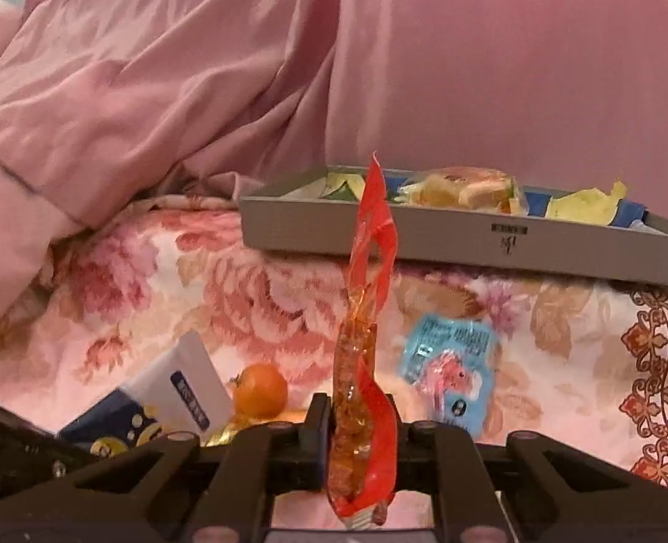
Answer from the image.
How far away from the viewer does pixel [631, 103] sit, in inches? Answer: It's 18.3 in away.
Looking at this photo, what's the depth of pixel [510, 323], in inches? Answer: Around 10.9 in.
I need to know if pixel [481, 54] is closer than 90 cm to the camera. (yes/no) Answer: Yes
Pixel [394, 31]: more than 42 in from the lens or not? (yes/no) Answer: No
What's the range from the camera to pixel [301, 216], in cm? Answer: Depth: 30.0 cm.
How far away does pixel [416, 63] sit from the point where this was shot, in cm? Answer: I'd estimate 48.0 cm.
